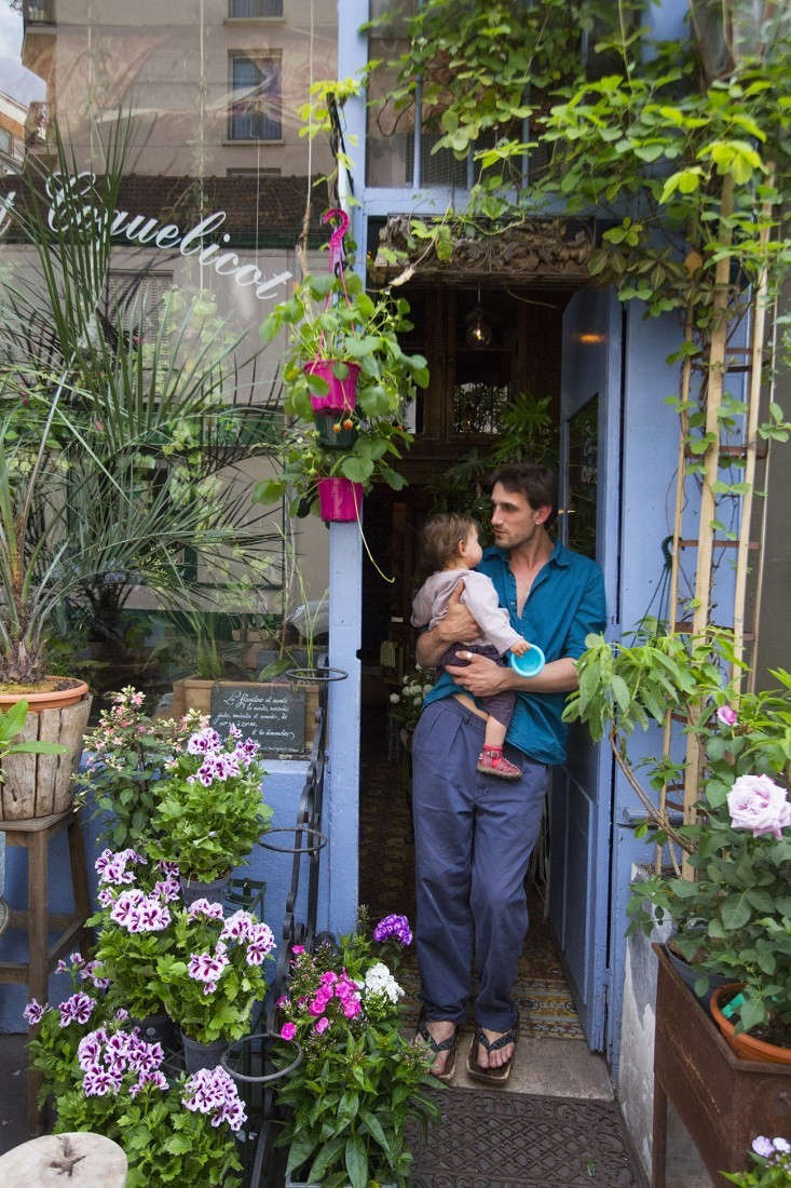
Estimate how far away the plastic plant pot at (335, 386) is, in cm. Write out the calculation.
Opposite edges: (332, 361), (332, 413)
True span ≈ 15.7 cm
Span in pixels = 413 − 361 = 52 px
Focal length ≈ 840 px
Depth = focal length × true span / span in pixels = 840 × 15.7 / 52 = 253.6 cm
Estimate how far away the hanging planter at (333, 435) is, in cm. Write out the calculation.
Opposite edges: (316, 431), (358, 431)
True span ≈ 13.1 cm
Span in pixels = 358 − 316 = 42 px
Depth = focal length × true span / span in pixels = 840 × 13.1 / 42 = 262.0 cm
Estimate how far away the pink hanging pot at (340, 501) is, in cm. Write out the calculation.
Opposite edges: (339, 477), (339, 523)
True span ≈ 15.4 cm
Span in pixels = 523 − 477 = 46 px
Depth = focal length × true span / span in pixels = 840 × 15.4 / 46 = 281.2 cm
